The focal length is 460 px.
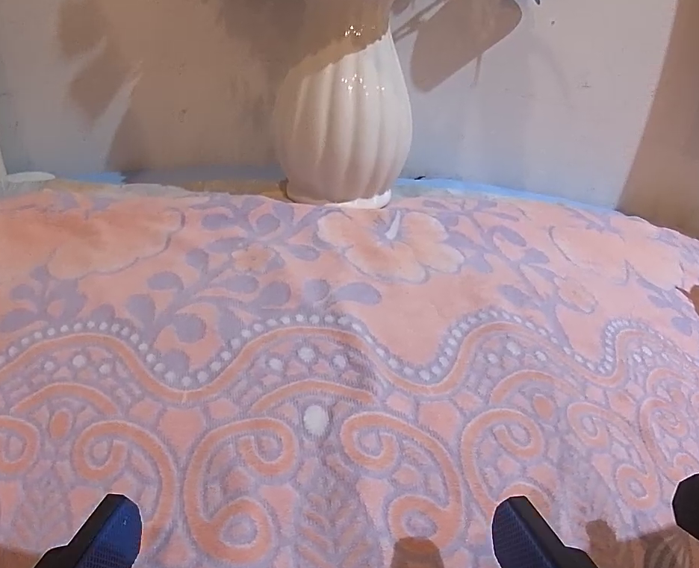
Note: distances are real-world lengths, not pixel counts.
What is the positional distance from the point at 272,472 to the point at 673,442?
18.6cm

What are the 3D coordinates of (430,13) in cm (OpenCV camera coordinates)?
(6.9, -22.5, 32.6)

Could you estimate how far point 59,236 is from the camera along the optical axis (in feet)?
0.79

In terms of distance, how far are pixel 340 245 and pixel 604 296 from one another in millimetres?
170

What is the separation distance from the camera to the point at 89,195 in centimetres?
28.8

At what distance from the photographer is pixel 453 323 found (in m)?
0.22

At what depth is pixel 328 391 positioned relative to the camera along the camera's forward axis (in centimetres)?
17.4

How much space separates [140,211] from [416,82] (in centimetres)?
24.2

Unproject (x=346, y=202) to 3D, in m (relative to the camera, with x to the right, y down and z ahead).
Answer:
(-0.001, -0.054, 0.302)

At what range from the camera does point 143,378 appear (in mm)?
167

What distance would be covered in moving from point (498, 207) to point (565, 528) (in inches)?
9.79

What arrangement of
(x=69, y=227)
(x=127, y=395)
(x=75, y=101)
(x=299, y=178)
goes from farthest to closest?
1. (x=75, y=101)
2. (x=299, y=178)
3. (x=69, y=227)
4. (x=127, y=395)

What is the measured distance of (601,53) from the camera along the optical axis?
0.34 meters

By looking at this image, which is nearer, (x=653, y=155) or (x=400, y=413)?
(x=400, y=413)

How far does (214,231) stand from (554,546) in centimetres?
23.6

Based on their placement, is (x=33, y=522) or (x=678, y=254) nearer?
(x=33, y=522)

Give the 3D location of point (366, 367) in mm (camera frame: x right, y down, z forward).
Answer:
(7, 34, 185)

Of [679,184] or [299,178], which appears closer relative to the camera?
[299,178]

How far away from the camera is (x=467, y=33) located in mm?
336

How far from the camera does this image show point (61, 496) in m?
0.12

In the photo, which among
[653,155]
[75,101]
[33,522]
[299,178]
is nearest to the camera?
[33,522]

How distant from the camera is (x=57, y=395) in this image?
15.2cm

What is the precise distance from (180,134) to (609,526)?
0.40m
